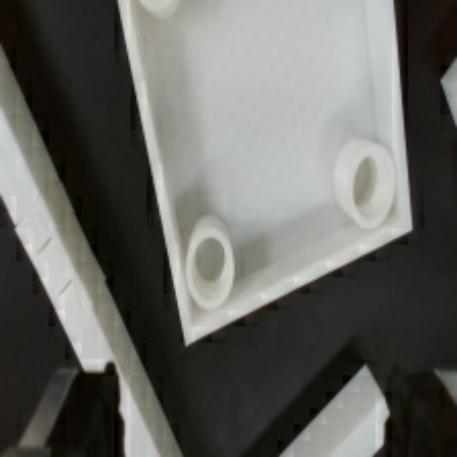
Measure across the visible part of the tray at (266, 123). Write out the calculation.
Actual size ≈ 16.7 cm
Edges: (151, 173), (403, 123)
Size in the image = sqrt((403 - 151)^2 + (173 - 123)^2) = 257 px
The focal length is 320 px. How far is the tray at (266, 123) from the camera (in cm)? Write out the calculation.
Distance = focal length * actual size / size in the image = 320 * 16.7 / 257 = 20.8 cm
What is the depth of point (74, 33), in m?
0.214
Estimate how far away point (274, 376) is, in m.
0.260
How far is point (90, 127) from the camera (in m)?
0.223
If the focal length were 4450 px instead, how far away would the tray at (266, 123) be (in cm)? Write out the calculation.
Distance = focal length * actual size / size in the image = 4450 * 16.7 / 257 = 289.2 cm
